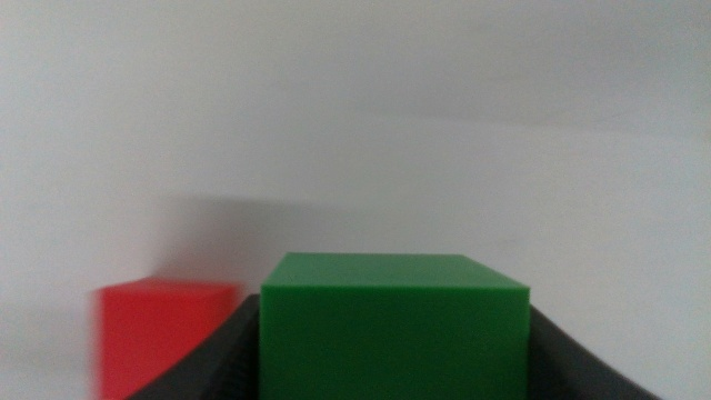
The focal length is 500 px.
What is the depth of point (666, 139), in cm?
26.7
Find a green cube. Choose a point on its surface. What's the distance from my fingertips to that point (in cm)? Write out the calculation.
Where the fingertips would meet: pixel (379, 338), depth: about 11.9 cm
Green cube: pixel (396, 327), depth: about 9.2 cm
Forward = object depth - fingertip depth = 9.2 - 11.9 = -2.7 cm
Right of the fingertips: about 0.1 cm
Down from the fingertips: about -0.9 cm
Straight-line distance = sqrt(forward^2 + right^2 + down^2) = sqrt((-2.7)^2 + 0.1^2 + (-0.9)^2) = 2.8 cm
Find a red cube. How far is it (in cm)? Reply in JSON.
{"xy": [159, 316], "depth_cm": 21.1}
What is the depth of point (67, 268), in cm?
26.5
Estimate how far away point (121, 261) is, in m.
0.265
